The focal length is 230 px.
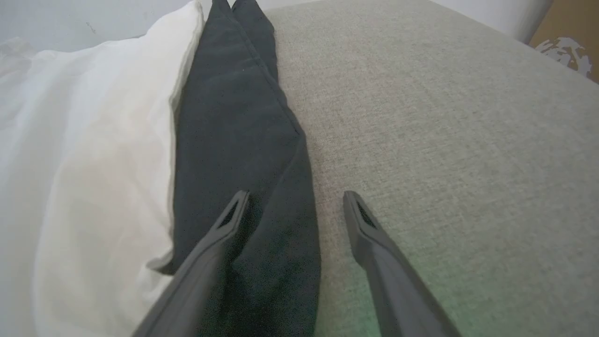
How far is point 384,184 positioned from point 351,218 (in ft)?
0.095

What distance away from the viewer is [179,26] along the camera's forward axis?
0.661 feet

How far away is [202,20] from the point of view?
20.9cm

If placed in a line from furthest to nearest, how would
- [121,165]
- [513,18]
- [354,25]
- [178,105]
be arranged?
1. [513,18]
2. [354,25]
3. [178,105]
4. [121,165]

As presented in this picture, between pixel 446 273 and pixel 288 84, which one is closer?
pixel 446 273

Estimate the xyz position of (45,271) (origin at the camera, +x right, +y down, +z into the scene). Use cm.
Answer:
(-8.9, 3.7, 7.6)

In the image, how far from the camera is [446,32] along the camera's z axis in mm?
211

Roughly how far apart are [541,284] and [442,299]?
39mm

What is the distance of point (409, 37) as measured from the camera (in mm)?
204

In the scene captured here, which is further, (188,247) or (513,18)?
(513,18)

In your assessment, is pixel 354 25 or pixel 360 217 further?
pixel 354 25

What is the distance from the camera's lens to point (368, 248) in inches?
3.01

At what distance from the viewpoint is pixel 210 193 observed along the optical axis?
103 millimetres

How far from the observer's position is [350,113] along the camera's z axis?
13.6 cm

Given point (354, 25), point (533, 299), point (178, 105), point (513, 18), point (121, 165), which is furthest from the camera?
point (513, 18)

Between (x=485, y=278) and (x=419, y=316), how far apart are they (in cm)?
4.9

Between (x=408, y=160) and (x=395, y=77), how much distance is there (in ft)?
0.243

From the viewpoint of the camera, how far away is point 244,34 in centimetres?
18.6

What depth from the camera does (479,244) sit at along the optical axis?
89mm

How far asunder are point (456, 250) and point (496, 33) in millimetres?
233

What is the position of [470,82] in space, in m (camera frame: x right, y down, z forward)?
(0.117, -0.057, 0.153)

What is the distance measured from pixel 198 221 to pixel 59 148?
10.9cm

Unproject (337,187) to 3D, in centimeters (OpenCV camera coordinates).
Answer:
(1.8, 1.0, 10.6)
